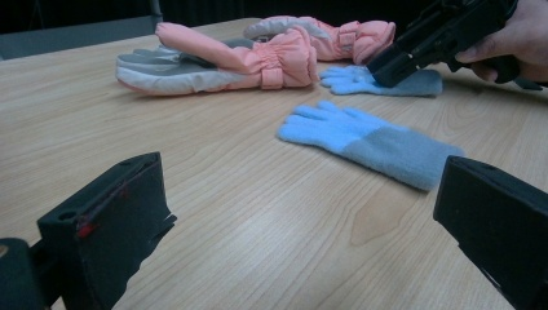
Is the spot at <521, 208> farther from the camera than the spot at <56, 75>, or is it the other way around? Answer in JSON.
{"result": "spot at <56, 75>"}
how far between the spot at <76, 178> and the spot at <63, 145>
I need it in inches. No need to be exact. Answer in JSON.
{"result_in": 2}
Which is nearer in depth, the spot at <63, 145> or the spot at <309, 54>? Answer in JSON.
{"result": "spot at <63, 145>"}
